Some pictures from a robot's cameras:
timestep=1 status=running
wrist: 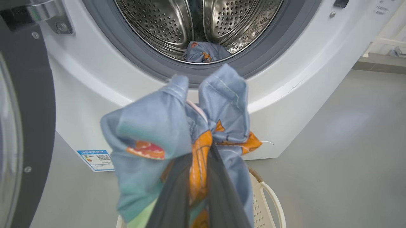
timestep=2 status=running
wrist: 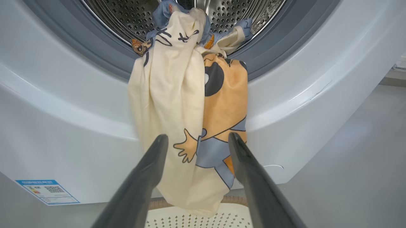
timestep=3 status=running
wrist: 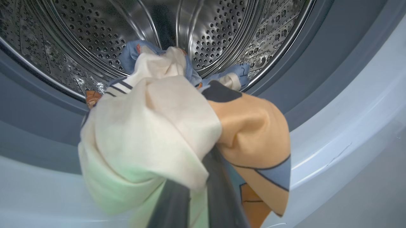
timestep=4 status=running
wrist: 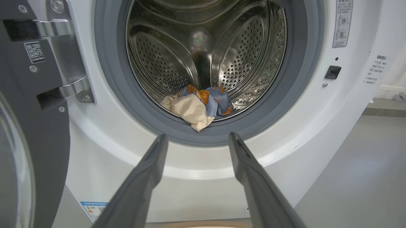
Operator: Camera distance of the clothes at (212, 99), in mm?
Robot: The camera is 364 millimetres from the clothes at (212, 99).
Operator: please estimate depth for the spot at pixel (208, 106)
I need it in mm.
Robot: Roughly 362 millimetres.
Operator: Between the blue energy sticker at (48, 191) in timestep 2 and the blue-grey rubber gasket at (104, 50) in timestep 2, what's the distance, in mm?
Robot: My estimate is 275 millimetres.
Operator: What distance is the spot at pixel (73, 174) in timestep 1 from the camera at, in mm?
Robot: About 415 millimetres from the camera.
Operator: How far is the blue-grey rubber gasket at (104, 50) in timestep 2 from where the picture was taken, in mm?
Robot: About 171 millimetres from the camera.
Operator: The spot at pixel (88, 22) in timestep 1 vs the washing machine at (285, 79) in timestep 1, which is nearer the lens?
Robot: It's the spot at pixel (88, 22) in timestep 1.
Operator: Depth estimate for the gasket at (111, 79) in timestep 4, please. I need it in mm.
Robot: Roughly 225 millimetres from the viewpoint.
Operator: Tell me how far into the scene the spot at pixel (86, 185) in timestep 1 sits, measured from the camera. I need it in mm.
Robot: The camera is 405 millimetres from the spot at pixel (86, 185) in timestep 1.
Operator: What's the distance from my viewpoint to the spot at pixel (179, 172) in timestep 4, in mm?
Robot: 320 millimetres or so.
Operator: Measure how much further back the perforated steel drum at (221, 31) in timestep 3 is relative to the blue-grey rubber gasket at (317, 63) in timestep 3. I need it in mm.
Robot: Approximately 271 millimetres.
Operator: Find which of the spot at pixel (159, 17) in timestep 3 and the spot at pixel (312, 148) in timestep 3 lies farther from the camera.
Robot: My answer is the spot at pixel (159, 17) in timestep 3.
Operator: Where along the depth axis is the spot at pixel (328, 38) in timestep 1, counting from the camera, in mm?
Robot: I'd estimate 253 millimetres.
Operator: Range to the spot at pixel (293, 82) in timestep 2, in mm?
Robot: Depth: 216 millimetres.
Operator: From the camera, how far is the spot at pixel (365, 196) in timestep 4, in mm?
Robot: Roughly 533 millimetres from the viewpoint.
